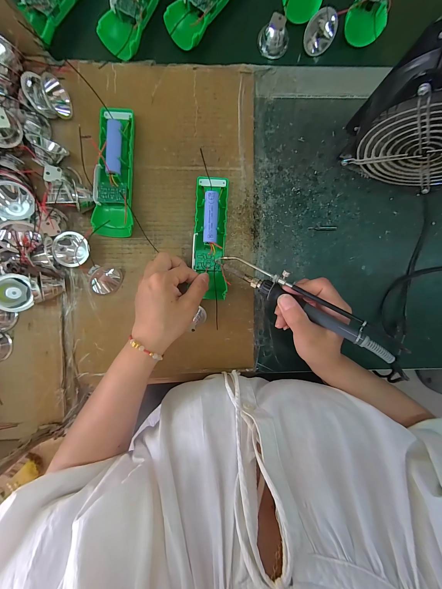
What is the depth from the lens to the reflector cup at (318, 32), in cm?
31.5
